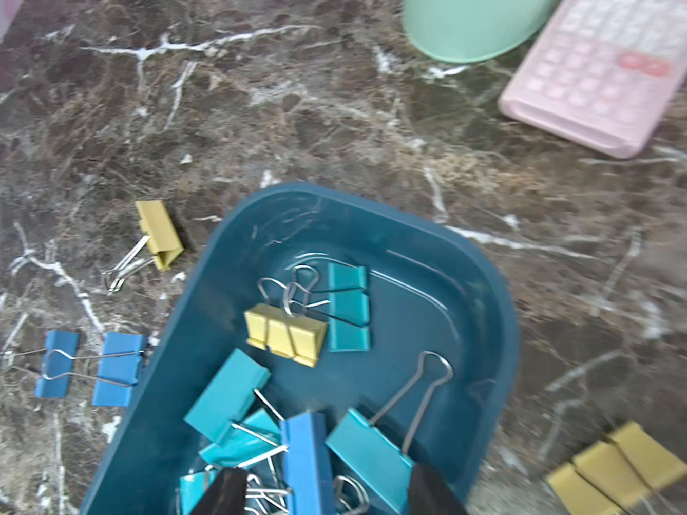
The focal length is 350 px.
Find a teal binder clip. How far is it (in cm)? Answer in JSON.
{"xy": [224, 401], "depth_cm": 21.4}
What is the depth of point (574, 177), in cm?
21.2
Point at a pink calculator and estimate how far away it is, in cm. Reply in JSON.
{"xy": [607, 63], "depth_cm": 20.5}
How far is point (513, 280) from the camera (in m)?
0.209
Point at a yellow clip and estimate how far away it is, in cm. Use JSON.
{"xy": [597, 483], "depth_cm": 16.5}
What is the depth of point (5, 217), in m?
0.359
